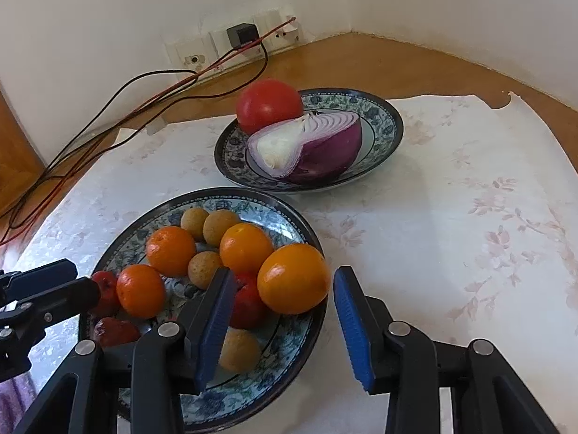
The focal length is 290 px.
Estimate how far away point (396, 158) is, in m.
0.228
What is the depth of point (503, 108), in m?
0.253
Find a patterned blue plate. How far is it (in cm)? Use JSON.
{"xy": [232, 398], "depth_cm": 11.6}
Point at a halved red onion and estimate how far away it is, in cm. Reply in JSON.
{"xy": [313, 147], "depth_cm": 17.4}
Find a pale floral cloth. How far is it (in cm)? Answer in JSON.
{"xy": [475, 233], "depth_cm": 15.8}
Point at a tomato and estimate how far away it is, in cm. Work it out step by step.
Pixel: (268, 101)
Edges: (236, 114), (297, 91)
Size in pixels = √((297 − 236)² + (114 − 91)²) = 65 px
Actual size ≈ 6.2 cm
Distance from the camera = focal length × actual size / size in pixels = 290 × 6.2 / 65 = 27.7 cm
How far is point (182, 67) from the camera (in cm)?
48.9
